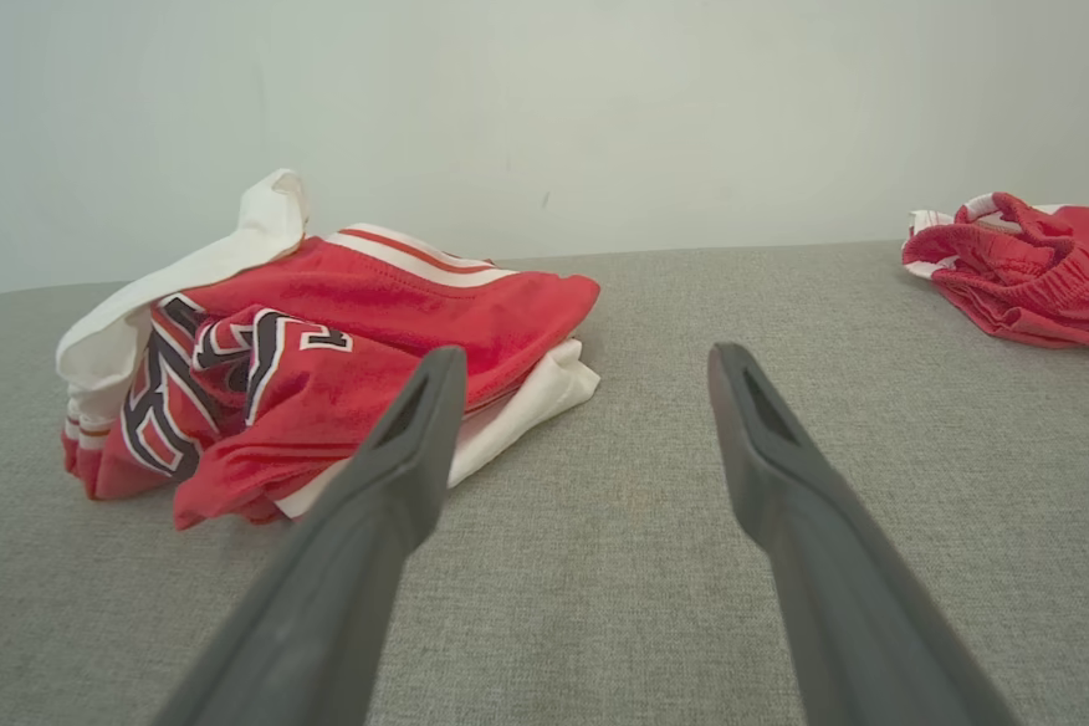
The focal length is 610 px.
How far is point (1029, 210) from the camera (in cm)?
35.6
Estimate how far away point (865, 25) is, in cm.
53.4
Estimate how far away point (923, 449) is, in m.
0.25
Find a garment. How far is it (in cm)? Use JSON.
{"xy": [274, 352], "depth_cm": 20.1}
